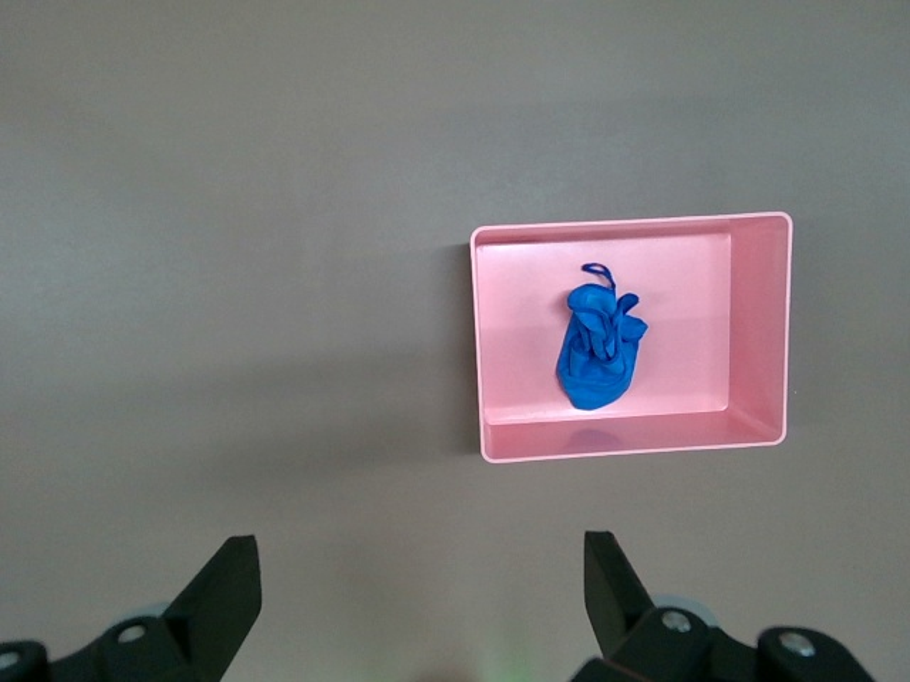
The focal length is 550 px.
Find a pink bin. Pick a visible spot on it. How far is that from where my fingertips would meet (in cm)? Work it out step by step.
Where the fingertips would meet: pixel (422, 543), depth: about 16.4 cm
Pink bin: pixel (708, 276), depth: about 64.3 cm
Ahead = object depth - fingertip depth = 64.3 - 16.4 = 47.9 cm
Right of the fingertips: about 30.4 cm
Down from the fingertips: about -13.8 cm
Distance = sqrt(ahead^2 + right^2 + down^2) = sqrt(47.9^2 + 30.4^2 + (-13.8)^2) = 58.4 cm
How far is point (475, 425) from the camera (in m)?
0.662
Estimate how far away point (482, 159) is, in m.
0.618
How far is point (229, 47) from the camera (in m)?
0.596
